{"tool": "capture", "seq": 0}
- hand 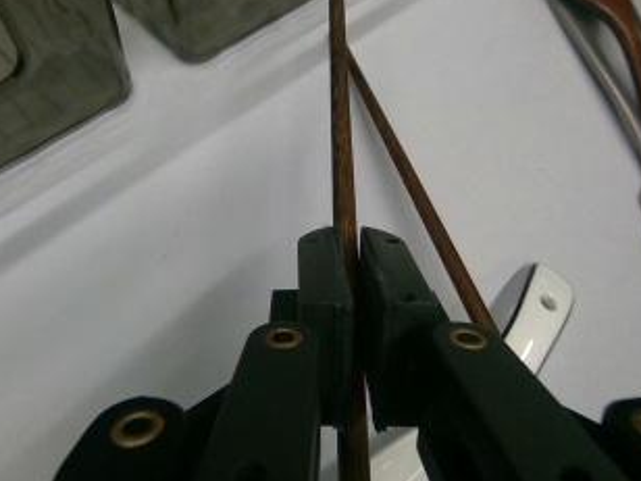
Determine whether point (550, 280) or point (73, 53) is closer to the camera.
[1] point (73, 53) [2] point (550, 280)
[1] point (73, 53)
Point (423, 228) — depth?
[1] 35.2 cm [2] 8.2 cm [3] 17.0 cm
[3] 17.0 cm
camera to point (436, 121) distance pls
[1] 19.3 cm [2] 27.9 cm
[1] 19.3 cm
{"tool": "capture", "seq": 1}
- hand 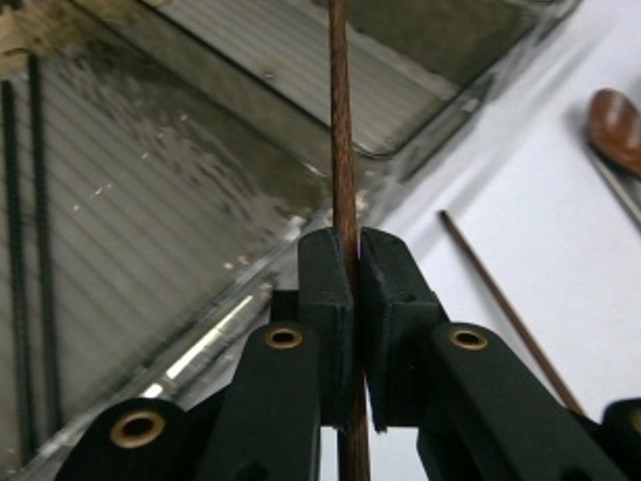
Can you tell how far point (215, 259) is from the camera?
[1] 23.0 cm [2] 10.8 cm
[1] 23.0 cm
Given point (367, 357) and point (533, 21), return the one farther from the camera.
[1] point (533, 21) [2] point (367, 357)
[1] point (533, 21)
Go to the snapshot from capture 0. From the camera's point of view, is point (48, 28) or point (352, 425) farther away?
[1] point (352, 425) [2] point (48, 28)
[2] point (48, 28)
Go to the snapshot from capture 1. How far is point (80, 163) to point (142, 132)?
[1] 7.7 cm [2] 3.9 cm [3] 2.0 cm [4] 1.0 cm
[2] 3.9 cm
